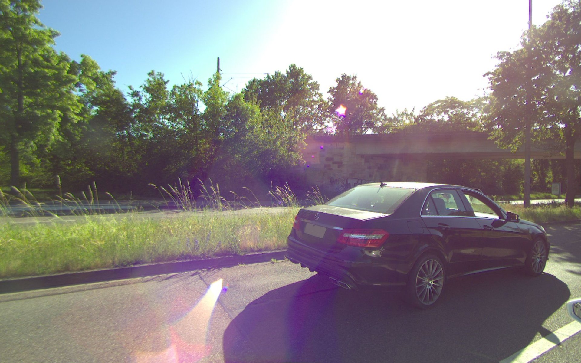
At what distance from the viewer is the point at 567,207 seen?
13750 millimetres

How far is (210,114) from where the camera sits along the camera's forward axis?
72.6 ft

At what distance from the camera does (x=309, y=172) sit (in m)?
31.3

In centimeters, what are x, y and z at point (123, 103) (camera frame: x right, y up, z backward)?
(-1373, 628, -2412)

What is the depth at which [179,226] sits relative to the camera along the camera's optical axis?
270 inches

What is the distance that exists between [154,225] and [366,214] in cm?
506

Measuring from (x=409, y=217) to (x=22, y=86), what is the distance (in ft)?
82.6

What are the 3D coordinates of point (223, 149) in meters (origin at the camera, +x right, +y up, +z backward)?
(-5.73, 2.71, -24.69)

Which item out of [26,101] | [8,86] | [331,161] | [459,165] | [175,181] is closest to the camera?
[8,86]

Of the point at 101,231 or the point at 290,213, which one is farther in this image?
the point at 101,231

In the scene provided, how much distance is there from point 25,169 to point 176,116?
19.3m

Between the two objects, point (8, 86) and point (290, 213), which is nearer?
point (290, 213)

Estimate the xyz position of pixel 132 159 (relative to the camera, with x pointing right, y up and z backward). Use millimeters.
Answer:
(-14007, 2006, -26005)

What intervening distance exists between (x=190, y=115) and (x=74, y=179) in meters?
11.4

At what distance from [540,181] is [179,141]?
74947 millimetres

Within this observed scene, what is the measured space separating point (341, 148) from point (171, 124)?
1605 cm

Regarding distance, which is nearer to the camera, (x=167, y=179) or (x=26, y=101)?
(x=26, y=101)

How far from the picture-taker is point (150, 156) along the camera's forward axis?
25.3 m

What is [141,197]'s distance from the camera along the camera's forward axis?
71.0 ft

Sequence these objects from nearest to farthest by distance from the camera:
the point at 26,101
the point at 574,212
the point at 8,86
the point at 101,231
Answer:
the point at 101,231 → the point at 574,212 → the point at 8,86 → the point at 26,101

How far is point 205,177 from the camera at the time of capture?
89.6 ft

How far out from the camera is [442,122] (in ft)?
135

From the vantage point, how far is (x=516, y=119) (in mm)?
15182
